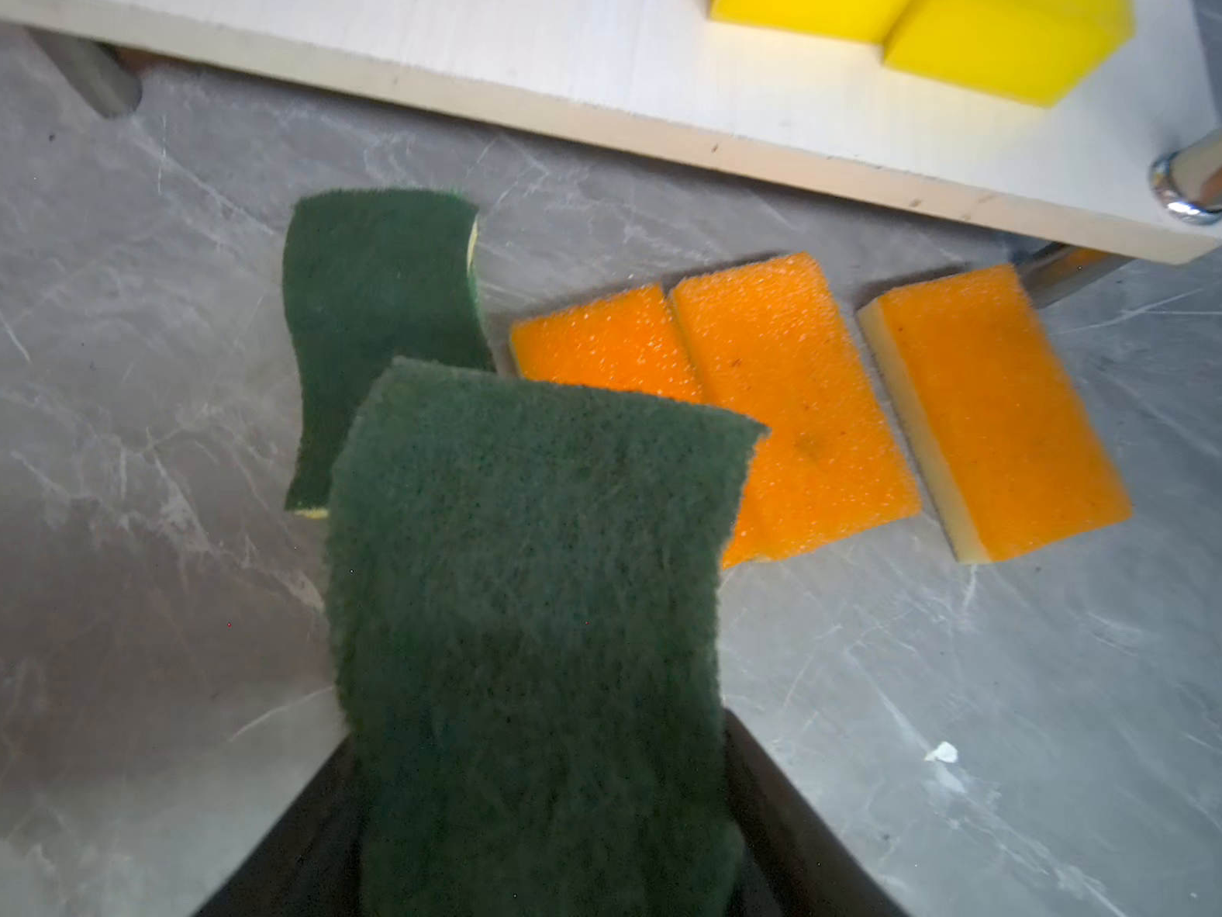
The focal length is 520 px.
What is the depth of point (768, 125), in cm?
19.3
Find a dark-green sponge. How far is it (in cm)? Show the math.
Pixel: (533, 511)
Endpoints: (332, 635), (716, 656)
Apparent span = sqrt((716 - 332)^2 + (656 - 635)^2) = 385 px
True span: about 6.2 cm
Distance = focal length * true span / apparent span = 520 * 6.2 / 385 = 8.4 cm
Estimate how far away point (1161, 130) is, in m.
0.21
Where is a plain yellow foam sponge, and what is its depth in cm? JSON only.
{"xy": [1014, 462], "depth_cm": 21.8}
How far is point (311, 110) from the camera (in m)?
0.26
